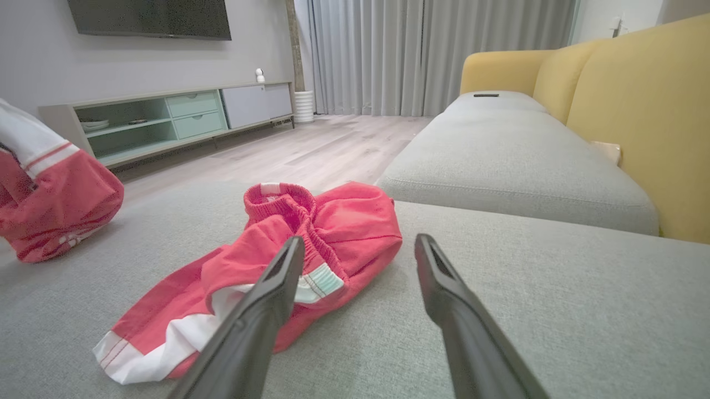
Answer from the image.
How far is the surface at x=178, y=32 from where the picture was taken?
208.2 centimetres

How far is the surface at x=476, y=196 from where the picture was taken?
56.2 centimetres

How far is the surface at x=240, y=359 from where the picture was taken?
6.3 centimetres

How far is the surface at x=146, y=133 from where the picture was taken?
194.1 centimetres

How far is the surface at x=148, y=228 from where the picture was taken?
37.8 centimetres

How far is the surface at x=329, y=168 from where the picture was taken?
183.0 centimetres

